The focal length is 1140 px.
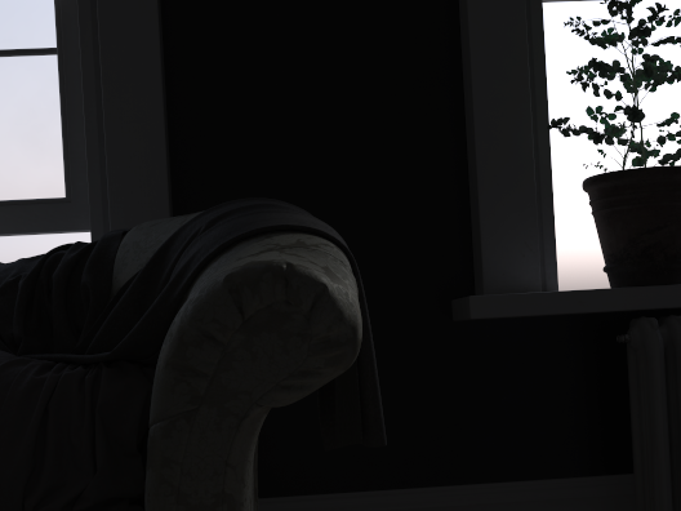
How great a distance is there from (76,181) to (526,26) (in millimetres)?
1460

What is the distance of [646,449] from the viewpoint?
3337 mm

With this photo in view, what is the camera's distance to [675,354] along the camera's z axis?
334 cm

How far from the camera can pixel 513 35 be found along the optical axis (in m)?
3.55

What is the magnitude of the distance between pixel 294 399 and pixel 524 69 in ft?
6.35

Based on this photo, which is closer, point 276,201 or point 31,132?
point 276,201

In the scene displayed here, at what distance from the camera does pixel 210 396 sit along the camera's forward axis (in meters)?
1.87

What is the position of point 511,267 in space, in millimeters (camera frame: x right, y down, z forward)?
(520, 39, 3490)

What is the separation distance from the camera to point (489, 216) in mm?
3498

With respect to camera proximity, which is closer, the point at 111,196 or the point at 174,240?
the point at 174,240

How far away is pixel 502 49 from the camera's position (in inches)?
139

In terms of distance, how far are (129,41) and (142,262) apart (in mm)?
1056

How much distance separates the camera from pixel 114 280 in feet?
8.91

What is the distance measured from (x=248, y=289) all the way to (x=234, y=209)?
2.06ft

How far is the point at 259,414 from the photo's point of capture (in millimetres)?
1884

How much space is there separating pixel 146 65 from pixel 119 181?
36 cm

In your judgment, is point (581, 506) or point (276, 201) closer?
point (276, 201)

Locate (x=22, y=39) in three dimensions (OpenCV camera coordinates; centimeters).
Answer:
(-97, -65, 354)

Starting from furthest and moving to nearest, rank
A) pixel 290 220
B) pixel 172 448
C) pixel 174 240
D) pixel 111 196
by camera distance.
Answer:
pixel 111 196 > pixel 174 240 > pixel 290 220 > pixel 172 448

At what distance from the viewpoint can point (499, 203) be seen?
11.5 ft

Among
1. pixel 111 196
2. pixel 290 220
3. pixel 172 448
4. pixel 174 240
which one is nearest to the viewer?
pixel 172 448

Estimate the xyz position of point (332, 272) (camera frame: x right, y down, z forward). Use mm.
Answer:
(-15, 31, 2006)

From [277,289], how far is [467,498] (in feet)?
6.16
